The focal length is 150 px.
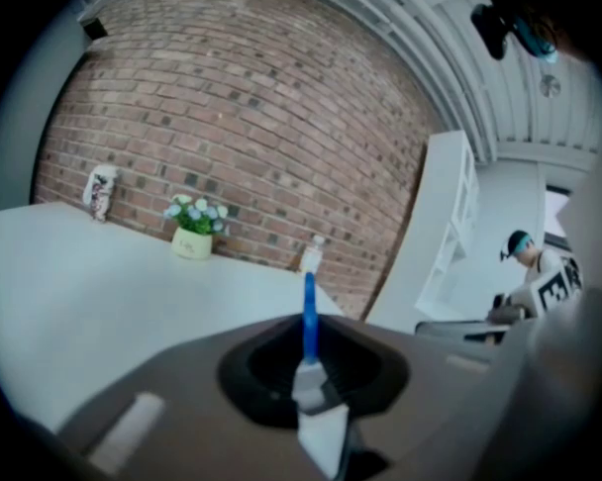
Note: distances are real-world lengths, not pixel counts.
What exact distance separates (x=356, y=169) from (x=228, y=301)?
0.720m

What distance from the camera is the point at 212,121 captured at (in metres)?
0.393

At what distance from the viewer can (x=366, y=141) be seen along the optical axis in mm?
621

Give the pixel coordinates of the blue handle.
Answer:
(309, 320)

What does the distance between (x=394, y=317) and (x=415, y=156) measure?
3.442ft

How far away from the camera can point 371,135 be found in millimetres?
621

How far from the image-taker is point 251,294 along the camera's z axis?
35.8cm

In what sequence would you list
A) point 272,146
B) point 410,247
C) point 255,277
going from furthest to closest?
1. point 410,247
2. point 272,146
3. point 255,277

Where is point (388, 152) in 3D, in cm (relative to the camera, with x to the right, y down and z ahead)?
(48.5, -49.2, 68.6)

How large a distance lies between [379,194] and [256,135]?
25.86 inches

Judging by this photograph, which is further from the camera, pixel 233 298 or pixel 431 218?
pixel 431 218

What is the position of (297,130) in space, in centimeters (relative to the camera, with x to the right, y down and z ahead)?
(-1.7, -43.1, 50.4)

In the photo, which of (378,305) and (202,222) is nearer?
(202,222)

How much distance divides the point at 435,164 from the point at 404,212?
380 mm

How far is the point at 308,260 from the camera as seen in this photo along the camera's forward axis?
22.04 inches

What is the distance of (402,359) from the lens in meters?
0.037

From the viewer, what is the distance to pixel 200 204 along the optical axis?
377mm

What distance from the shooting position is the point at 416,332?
0.387ft
